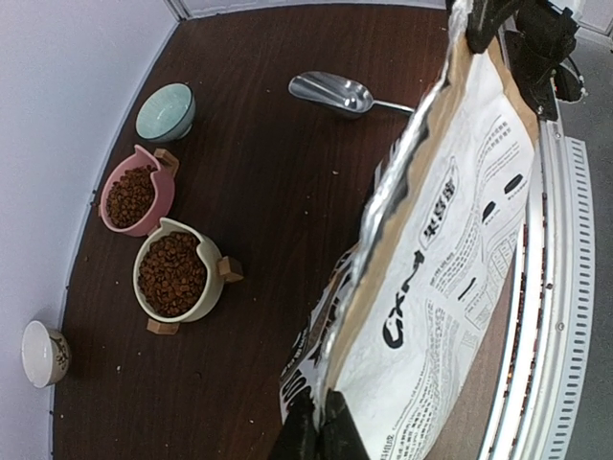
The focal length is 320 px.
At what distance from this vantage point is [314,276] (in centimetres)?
39.6

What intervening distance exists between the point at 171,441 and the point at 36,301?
1.177 feet

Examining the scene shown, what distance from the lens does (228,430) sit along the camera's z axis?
1.198ft

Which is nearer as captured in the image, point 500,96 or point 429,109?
point 429,109

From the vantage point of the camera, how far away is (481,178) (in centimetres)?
16.4

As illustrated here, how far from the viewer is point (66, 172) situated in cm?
47.2

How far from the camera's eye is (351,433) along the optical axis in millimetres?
68

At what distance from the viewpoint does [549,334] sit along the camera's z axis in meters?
0.315

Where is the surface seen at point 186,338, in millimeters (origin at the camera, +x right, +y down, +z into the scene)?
(-178, 136, 409)

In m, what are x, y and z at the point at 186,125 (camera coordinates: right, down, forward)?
(-0.205, -0.183, 0.464)

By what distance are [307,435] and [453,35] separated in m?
0.127

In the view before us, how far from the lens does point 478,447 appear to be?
0.301 m

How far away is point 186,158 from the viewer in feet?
1.604

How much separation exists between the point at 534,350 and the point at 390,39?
52.4 centimetres

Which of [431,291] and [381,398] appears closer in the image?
[381,398]

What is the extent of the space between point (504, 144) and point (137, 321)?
19.74 inches

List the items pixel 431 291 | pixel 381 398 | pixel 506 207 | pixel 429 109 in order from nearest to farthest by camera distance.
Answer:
pixel 429 109
pixel 381 398
pixel 431 291
pixel 506 207
